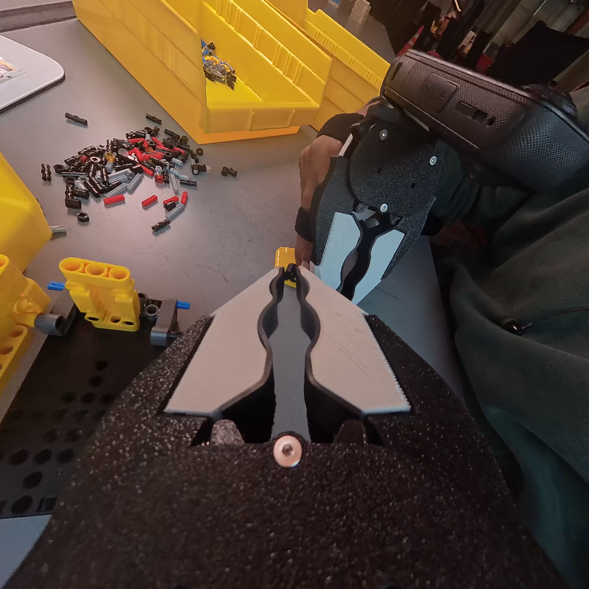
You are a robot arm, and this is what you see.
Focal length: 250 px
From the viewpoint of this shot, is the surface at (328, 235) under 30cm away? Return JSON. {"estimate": true}
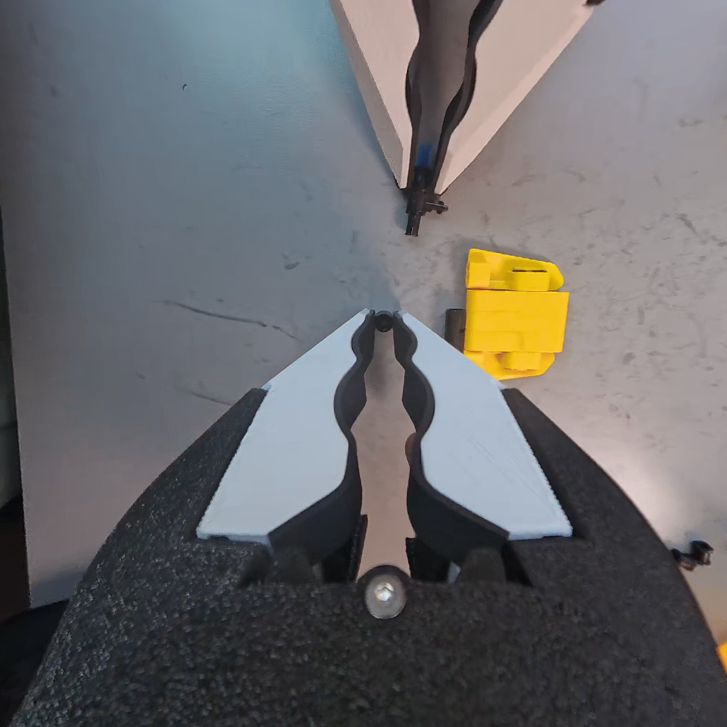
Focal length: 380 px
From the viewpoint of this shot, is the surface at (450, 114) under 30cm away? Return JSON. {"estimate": true}
